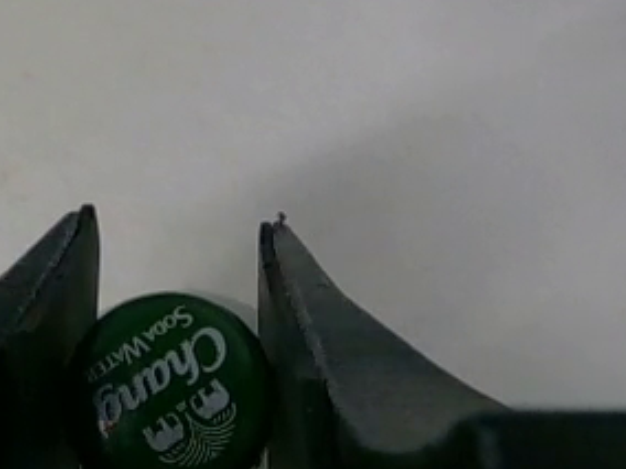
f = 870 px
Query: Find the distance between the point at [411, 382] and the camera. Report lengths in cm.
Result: 8.7 cm
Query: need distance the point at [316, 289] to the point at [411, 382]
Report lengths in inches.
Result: 1.3 in
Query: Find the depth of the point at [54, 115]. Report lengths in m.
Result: 0.304 m
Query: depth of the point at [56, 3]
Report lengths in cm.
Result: 32.1 cm
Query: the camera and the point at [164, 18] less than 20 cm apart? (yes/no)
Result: no
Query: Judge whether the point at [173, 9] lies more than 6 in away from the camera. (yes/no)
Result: yes
